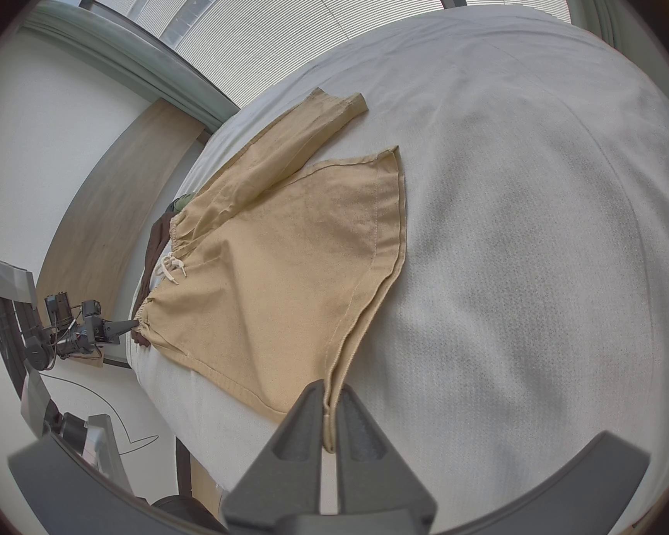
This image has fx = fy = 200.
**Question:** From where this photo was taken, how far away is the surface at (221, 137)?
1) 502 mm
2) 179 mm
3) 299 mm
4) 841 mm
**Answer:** 4)

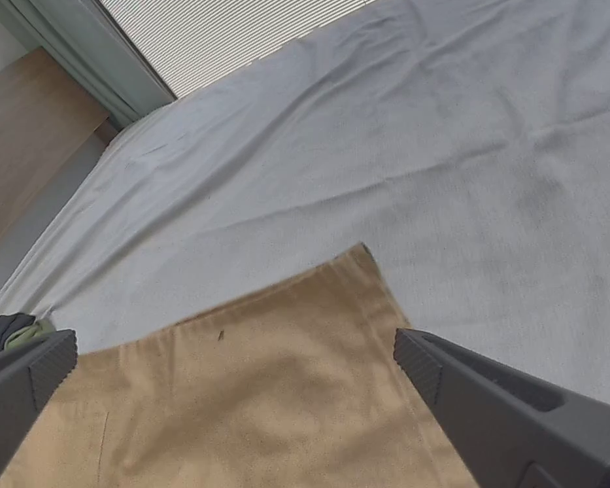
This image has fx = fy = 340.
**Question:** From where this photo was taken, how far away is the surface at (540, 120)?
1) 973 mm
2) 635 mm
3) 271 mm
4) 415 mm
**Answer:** 3)

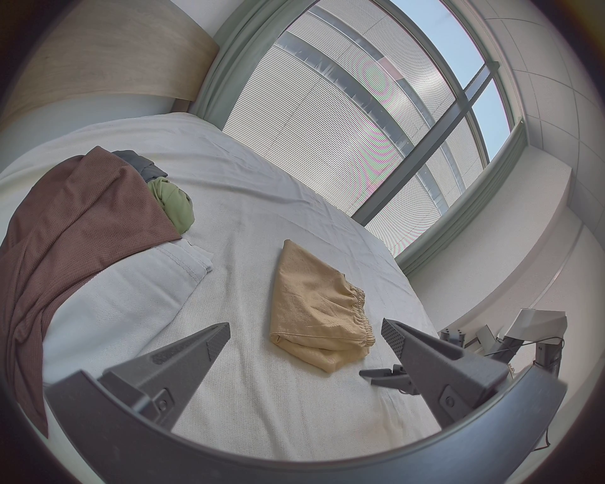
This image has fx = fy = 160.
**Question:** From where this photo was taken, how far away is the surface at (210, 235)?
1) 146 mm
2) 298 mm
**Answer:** 2)

